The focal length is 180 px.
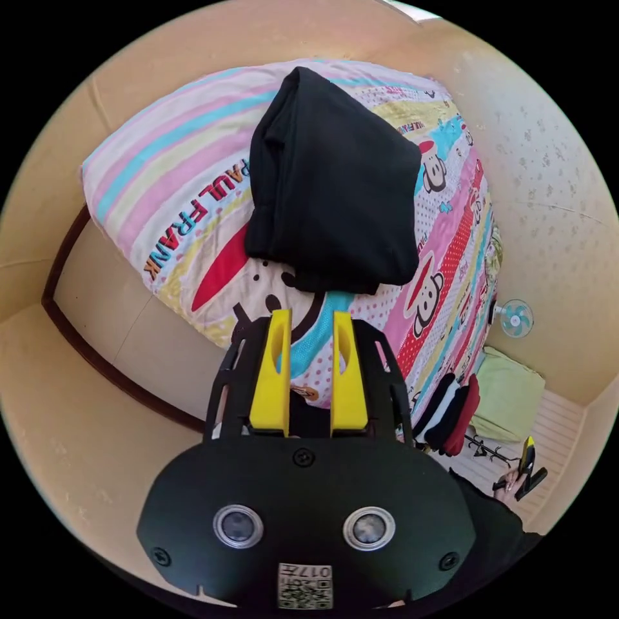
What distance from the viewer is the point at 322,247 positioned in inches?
7.27

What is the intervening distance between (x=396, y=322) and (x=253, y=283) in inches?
12.72

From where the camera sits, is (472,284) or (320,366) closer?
(320,366)

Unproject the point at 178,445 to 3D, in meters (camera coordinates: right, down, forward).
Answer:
(-0.653, 0.631, 0.608)

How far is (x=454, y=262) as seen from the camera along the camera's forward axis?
0.501 m

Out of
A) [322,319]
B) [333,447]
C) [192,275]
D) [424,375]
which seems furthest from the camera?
[424,375]

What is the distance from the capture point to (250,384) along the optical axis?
0.074m

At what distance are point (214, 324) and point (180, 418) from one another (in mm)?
1008

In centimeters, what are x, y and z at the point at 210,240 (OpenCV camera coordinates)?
(-10.8, -8.0, 16.6)

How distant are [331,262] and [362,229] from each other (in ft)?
0.177

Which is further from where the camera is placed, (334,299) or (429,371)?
(429,371)

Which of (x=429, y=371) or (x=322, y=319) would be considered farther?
(x=429, y=371)

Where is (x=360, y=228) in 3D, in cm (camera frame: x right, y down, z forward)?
(5.6, -10.1, 19.2)

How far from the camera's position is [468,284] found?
64.0 cm

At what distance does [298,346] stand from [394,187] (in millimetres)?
275

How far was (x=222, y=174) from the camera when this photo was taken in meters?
0.149

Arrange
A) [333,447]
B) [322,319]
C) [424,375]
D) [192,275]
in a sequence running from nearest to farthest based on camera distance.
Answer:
[333,447] → [192,275] → [322,319] → [424,375]

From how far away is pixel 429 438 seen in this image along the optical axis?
690mm

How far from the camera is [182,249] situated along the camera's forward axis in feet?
0.508

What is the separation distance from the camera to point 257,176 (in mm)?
163

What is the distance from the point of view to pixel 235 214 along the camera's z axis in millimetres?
171

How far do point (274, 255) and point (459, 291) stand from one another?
74.8 cm

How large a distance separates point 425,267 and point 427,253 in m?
0.038
